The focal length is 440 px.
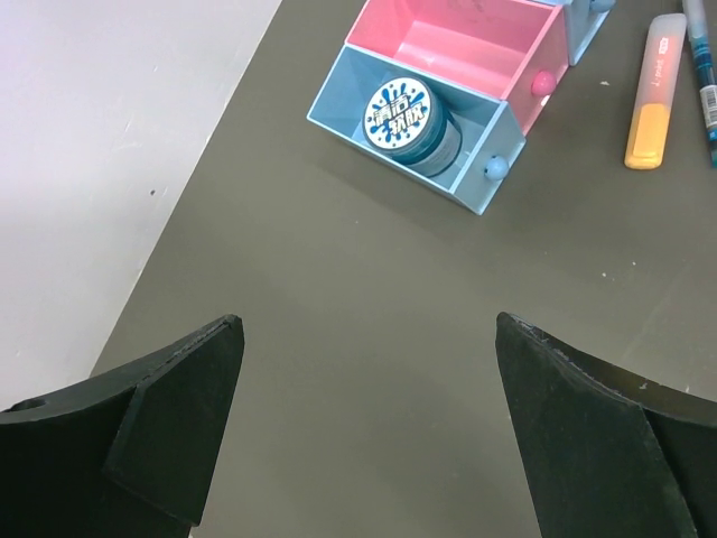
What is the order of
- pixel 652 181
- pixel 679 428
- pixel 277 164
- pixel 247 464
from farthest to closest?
pixel 277 164 → pixel 247 464 → pixel 652 181 → pixel 679 428

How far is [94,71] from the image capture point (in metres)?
0.433

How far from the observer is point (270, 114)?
0.518m

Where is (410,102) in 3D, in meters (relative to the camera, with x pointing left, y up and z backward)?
(-0.036, 0.131, -0.342)

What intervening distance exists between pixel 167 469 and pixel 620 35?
42.6 centimetres

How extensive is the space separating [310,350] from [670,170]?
342 mm

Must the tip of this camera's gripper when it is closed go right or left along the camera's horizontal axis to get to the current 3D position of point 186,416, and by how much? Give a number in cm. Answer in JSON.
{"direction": "left", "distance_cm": 4.4}

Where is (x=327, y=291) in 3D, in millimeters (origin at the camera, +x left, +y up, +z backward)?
(37, -22, -442)

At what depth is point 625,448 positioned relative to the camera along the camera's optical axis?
0.073 m

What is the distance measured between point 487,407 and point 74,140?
481mm

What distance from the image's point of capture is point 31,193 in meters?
0.445

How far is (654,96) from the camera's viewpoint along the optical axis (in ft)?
1.041

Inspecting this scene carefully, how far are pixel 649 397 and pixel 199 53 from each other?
55.8 cm

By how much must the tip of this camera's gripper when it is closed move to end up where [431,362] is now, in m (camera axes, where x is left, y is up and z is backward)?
(-0.058, -0.062, -0.232)

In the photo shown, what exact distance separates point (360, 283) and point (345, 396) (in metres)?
0.109

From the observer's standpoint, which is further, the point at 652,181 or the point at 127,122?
the point at 127,122

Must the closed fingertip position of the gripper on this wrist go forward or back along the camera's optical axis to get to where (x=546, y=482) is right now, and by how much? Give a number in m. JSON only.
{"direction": "back", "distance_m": 0.042}

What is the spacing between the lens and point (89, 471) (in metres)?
0.070

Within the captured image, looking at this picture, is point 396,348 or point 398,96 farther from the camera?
point 396,348

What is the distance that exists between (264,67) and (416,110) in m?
0.285

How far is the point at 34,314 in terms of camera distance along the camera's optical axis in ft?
1.658

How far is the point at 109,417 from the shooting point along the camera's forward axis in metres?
0.075

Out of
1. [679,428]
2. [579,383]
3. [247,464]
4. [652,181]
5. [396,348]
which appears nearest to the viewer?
[679,428]

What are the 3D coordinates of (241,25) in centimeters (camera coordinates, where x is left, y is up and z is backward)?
(14.7, 29.3, -52.0)

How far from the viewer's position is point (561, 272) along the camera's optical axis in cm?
34.3

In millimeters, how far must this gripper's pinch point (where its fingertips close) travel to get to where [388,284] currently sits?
264

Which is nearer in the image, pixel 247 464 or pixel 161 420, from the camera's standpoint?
pixel 161 420
